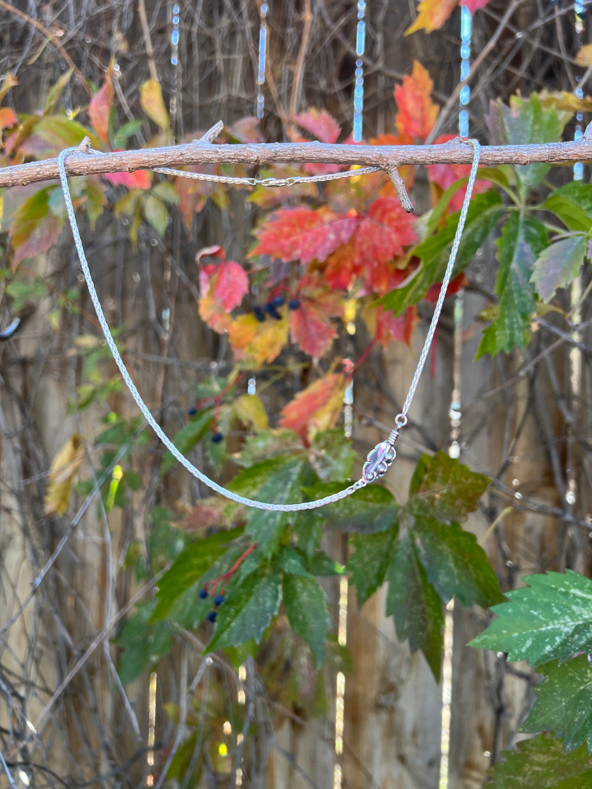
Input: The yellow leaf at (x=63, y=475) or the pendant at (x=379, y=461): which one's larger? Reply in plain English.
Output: Physically, out of the pendant at (x=379, y=461) and the yellow leaf at (x=63, y=475), the larger is the yellow leaf.
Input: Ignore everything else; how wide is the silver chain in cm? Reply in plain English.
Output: From the image, the width of the silver chain is estimated at 12.5 cm.
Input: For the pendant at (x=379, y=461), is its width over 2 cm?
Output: no
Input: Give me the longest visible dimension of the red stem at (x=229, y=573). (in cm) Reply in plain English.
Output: The longest measurement of the red stem at (x=229, y=573) is around 3.1 cm.
